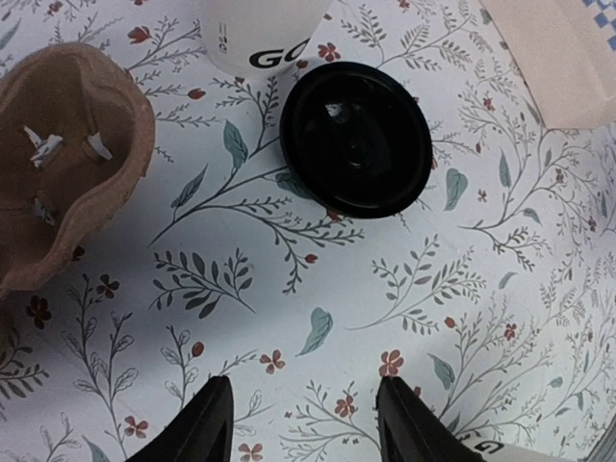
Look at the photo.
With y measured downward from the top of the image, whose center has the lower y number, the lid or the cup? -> the cup
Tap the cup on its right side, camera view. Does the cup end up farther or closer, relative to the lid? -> farther
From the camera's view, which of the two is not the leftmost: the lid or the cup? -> the lid
